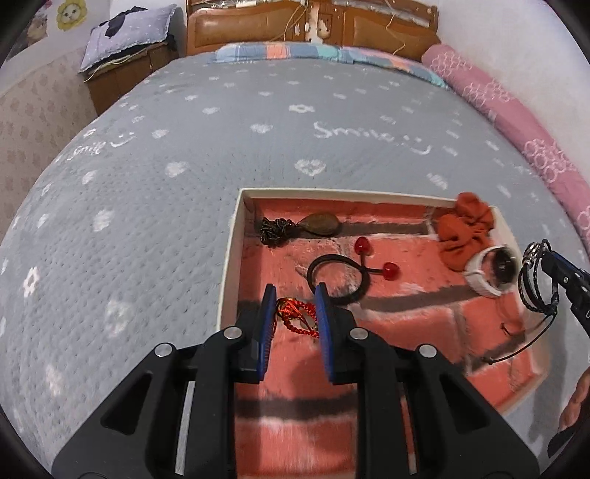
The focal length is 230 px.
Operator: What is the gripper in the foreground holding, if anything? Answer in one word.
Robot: Nothing
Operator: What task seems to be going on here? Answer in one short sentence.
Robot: Hair ties and similar small items seem to be being moved into or out of a tray on a bed.
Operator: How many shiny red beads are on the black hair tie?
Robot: Two beads
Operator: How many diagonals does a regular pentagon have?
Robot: A regular pentagon has five diagonals.
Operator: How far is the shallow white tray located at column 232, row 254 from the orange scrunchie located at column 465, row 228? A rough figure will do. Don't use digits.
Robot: twenty-two centimetres
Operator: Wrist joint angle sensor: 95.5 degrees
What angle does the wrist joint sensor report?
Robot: The wrist joint sensor reports 95.5 degrees.
